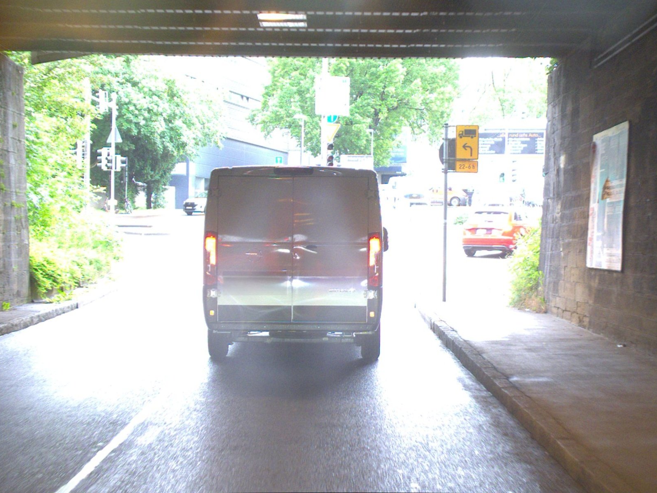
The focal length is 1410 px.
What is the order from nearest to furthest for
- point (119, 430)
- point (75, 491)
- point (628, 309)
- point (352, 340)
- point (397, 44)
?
1. point (75, 491)
2. point (119, 430)
3. point (352, 340)
4. point (628, 309)
5. point (397, 44)

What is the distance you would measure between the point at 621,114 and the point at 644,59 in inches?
56.3

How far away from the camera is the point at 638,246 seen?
16.7 m

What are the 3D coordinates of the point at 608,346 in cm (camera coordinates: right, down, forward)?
(329, 117, 1652)

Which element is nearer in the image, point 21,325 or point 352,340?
point 352,340

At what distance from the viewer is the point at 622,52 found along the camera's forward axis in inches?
720

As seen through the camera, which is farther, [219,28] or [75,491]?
[219,28]

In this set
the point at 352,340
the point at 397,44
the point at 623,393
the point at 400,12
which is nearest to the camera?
the point at 623,393

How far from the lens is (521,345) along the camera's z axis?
16.7 metres

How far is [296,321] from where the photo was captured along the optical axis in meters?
15.3

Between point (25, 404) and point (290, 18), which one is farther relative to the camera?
point (290, 18)

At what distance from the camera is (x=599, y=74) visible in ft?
65.6

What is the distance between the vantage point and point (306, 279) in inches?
602

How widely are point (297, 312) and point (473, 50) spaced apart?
29.4ft

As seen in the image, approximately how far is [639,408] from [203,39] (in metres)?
12.2

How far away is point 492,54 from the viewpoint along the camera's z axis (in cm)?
2282

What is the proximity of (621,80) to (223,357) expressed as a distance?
6.70m

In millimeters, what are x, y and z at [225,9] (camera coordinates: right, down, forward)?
(-1351, -3078, 18407)

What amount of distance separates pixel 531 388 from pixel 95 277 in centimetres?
1542

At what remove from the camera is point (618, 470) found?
8211 mm

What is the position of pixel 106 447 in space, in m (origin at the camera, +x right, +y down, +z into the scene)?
(-1.54, 1.39, 9.83)

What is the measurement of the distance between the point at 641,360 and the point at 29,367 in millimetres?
6487

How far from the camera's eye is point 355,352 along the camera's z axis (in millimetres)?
15207
